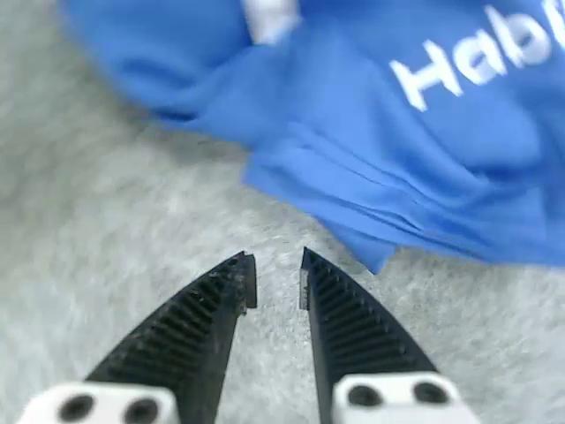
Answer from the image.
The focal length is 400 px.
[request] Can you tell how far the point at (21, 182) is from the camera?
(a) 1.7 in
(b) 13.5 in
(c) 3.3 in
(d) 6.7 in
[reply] (d)
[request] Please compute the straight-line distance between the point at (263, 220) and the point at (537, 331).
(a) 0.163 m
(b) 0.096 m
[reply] (a)
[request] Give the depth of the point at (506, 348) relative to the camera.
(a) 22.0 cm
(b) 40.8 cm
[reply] (a)
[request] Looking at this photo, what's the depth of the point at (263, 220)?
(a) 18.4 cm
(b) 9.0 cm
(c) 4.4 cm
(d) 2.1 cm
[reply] (a)
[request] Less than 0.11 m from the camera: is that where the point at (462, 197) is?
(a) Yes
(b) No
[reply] (b)
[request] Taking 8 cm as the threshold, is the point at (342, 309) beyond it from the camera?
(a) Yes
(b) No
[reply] (a)
